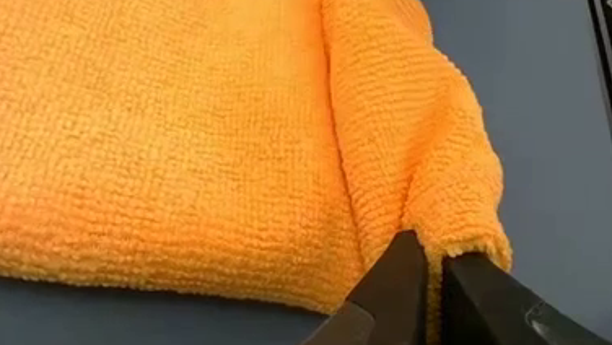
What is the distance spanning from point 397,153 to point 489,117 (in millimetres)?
90

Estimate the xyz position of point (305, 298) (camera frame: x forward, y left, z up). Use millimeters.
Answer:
(116, 0, -27)

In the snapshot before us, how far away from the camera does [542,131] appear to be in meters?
0.204

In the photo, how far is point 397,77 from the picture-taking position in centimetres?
12.5

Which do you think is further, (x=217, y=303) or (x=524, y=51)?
(x=524, y=51)

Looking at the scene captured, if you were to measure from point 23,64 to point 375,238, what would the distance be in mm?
79

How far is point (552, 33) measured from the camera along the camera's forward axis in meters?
0.257

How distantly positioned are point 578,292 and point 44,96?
16.1cm

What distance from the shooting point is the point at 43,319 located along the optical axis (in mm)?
97

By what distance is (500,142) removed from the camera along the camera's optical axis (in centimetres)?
18.6

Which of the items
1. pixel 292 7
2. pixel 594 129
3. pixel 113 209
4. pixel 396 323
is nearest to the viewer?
pixel 396 323

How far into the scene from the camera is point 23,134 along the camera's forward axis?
0.104 m

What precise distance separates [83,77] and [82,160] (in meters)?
0.020

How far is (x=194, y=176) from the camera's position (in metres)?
0.111

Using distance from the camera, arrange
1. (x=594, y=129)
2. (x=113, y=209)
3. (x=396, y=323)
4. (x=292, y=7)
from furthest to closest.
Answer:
(x=594, y=129), (x=292, y=7), (x=113, y=209), (x=396, y=323)

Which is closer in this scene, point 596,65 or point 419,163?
point 419,163

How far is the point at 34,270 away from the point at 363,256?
6.2 cm

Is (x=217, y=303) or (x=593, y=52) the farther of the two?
(x=593, y=52)

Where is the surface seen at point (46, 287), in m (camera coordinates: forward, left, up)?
(0.100, 0.045, -0.020)

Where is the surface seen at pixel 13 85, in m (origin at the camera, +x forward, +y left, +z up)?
(0.109, 0.055, 0.017)

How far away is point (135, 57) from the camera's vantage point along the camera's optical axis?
12.2 cm

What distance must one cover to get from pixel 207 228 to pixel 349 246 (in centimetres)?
3.2

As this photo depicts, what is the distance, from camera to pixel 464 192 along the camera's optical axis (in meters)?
0.100
